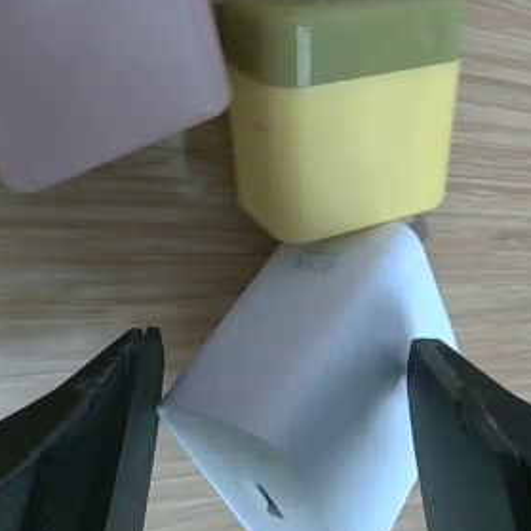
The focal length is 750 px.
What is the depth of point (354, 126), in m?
0.14
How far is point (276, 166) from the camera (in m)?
0.14
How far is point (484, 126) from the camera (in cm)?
18.6
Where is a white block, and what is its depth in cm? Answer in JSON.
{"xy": [288, 410], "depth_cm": 12.8}
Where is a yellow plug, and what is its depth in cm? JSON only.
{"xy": [343, 67], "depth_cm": 13.0}
